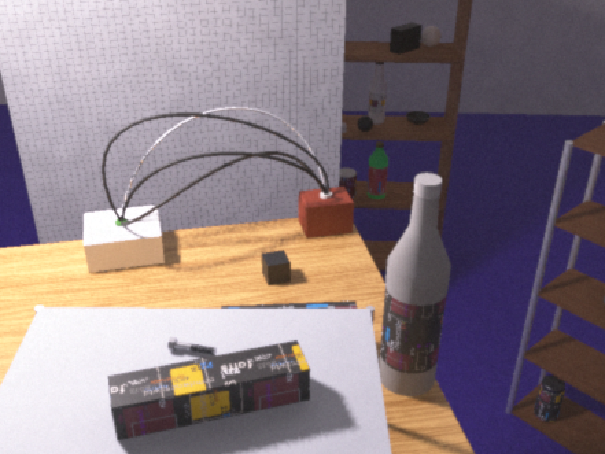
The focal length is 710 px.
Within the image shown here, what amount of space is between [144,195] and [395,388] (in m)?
1.057

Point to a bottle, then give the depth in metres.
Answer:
(414, 298), 0.846 metres

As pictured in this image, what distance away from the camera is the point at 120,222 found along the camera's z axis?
3.867 feet

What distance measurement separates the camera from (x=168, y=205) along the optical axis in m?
1.826

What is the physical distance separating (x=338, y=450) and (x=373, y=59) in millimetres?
1848

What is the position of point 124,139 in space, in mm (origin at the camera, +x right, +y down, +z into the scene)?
(-432, -213, 1709)

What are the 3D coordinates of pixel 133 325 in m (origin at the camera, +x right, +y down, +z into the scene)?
(-0.186, 0.109, 0.777)

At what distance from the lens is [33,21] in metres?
1.528

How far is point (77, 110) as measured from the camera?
5.410 ft

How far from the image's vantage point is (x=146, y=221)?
1193 mm

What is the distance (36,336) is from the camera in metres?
0.760

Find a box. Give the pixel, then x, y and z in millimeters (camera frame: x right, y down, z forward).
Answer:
[207, 388], at (-86, 147, 638)

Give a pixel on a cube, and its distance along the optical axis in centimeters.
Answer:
(276, 268), 112.3 centimeters

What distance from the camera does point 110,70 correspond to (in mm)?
1618

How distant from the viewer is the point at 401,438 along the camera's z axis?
2.849 ft
